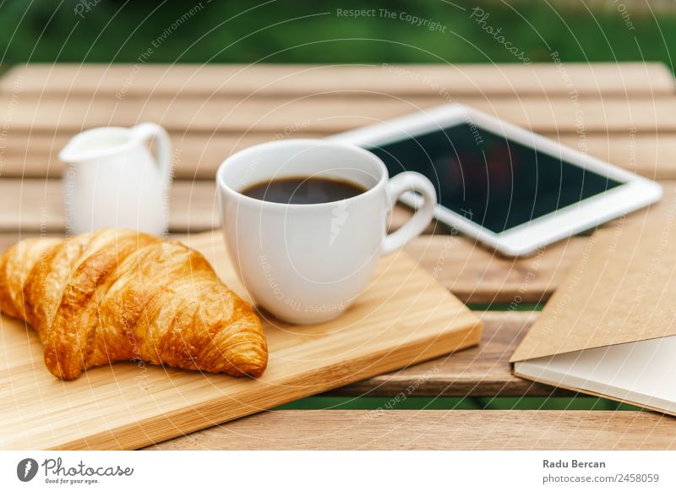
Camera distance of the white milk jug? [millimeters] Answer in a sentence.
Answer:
Measured from the camera, the white milk jug is 666 mm away.
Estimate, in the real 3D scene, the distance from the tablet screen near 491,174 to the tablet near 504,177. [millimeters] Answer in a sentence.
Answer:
The real-world distance between the tablet screen near 491,174 and the tablet near 504,177 is approximately 9 mm.
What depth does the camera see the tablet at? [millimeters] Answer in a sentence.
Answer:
The z-distance from the camera to the tablet is 704 mm.
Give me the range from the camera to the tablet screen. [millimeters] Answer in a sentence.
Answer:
The tablet screen has a depth from the camera of 709 mm.
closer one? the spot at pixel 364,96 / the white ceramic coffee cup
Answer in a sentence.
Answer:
Between the spot at pixel 364,96 and the white ceramic coffee cup, the lens is nearest to the white ceramic coffee cup.
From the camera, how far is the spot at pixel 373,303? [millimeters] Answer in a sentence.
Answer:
In this image, the depth of the spot at pixel 373,303 is roughly 616 mm.
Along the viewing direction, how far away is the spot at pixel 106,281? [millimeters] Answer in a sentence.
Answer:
The z-distance from the camera to the spot at pixel 106,281 is 565 mm.
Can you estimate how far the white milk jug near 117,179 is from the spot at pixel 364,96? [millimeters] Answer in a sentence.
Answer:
A string stretched from the spot at pixel 364,96 to the white milk jug near 117,179 would measure 247 mm.
